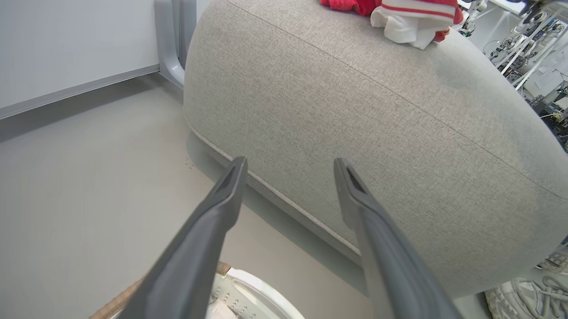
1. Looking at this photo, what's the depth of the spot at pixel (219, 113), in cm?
Around 31.4 centimeters
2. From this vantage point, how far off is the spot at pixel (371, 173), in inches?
Around 9.5 inches
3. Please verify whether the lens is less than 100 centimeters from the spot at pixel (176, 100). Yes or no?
Yes
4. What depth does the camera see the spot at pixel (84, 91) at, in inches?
Around 16.7 inches
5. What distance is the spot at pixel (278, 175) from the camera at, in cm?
Around 31.8 centimeters
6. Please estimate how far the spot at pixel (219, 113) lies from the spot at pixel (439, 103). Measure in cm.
Around 27.1 centimeters
